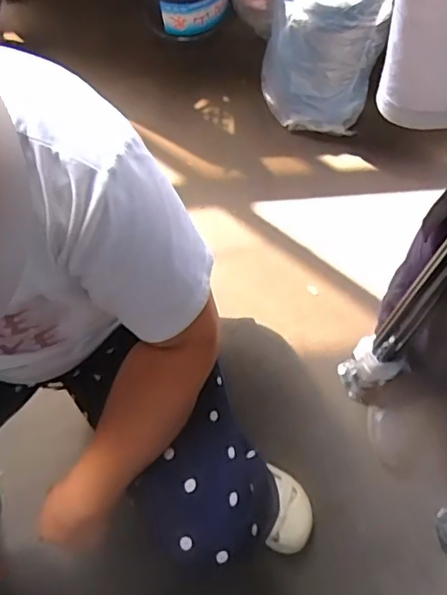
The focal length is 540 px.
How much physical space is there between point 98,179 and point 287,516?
30.86 inches

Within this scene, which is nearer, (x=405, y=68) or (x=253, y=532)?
(x=405, y=68)

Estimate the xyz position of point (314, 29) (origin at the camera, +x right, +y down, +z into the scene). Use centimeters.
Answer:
(19.3, -57.0, 104.9)

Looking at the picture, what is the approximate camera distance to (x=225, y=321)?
1.19 meters

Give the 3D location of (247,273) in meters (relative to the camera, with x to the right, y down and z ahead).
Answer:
(0.057, -0.063, 1.245)

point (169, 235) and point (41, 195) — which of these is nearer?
point (41, 195)

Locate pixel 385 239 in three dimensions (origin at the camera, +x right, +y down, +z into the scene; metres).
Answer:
(0.384, -0.143, 1.257)

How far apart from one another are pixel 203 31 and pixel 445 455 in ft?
3.91

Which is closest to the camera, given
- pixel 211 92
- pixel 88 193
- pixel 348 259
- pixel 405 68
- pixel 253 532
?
pixel 405 68

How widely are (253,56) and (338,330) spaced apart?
2.607ft

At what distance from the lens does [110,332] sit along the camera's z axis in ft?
2.45

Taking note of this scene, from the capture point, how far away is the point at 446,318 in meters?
0.76

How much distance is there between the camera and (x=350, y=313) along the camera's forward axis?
1.21 m

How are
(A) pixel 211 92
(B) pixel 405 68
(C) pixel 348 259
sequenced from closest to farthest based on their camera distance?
(B) pixel 405 68 → (C) pixel 348 259 → (A) pixel 211 92

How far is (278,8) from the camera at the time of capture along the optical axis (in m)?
1.07

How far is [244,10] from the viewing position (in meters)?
1.37

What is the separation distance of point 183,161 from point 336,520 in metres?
0.84

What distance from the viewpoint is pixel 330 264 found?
1267 mm

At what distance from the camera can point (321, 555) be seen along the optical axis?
106.7 cm

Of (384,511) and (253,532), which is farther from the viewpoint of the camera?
(384,511)

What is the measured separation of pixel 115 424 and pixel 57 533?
130 mm

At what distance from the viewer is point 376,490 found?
3.537ft

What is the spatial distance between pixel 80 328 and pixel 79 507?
0.632 feet
